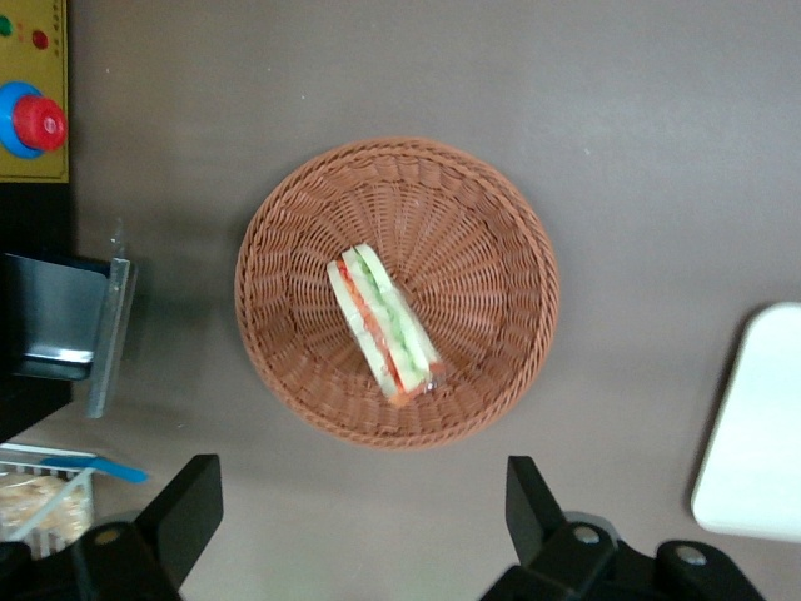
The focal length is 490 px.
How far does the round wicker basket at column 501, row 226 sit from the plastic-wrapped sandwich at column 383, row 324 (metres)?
approx. 0.140 m
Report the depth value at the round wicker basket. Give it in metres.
approx. 0.439 m
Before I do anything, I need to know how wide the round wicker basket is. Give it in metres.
approx. 0.292 m
